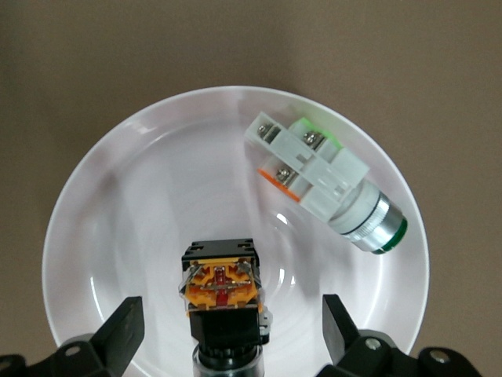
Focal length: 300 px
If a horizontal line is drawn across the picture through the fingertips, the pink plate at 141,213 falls above it.
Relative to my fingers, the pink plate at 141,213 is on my left.
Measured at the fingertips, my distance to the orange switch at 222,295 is 36 mm.
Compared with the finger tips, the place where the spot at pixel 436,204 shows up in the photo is higher.
